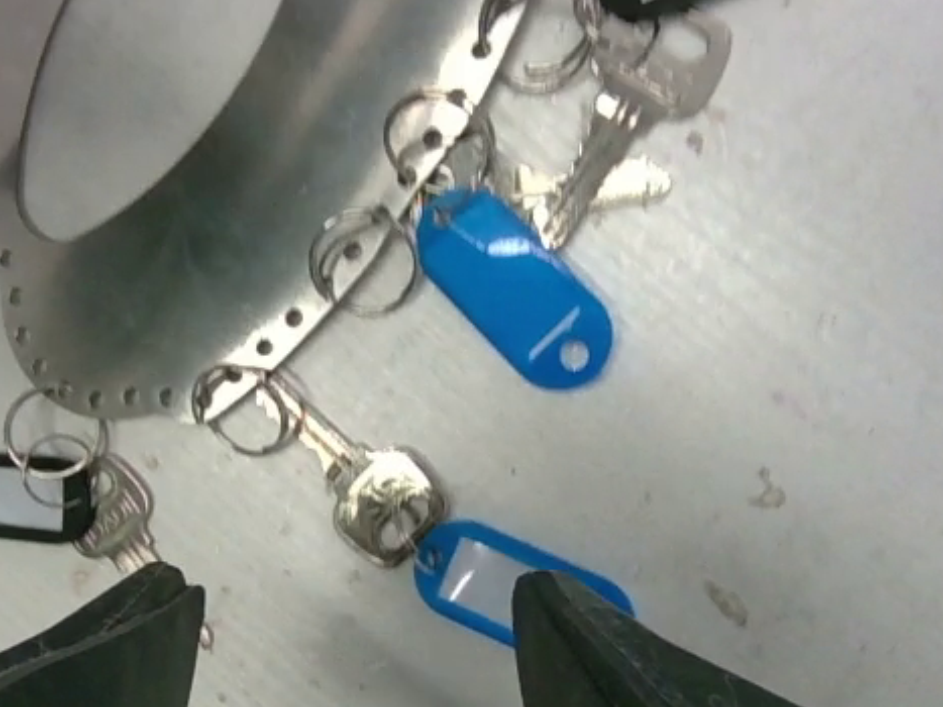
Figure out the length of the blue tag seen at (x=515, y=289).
4.9cm
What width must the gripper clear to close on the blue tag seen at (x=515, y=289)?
2.1cm
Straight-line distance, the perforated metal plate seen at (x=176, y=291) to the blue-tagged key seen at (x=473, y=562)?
9.2cm
